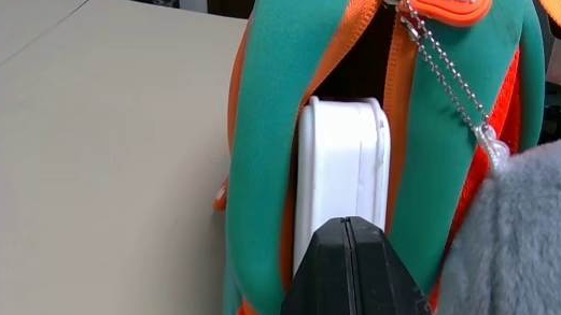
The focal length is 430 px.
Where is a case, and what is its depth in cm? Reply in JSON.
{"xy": [341, 177], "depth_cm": 14.4}
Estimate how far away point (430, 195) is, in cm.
14.7
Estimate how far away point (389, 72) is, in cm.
14.5
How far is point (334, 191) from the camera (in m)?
0.144
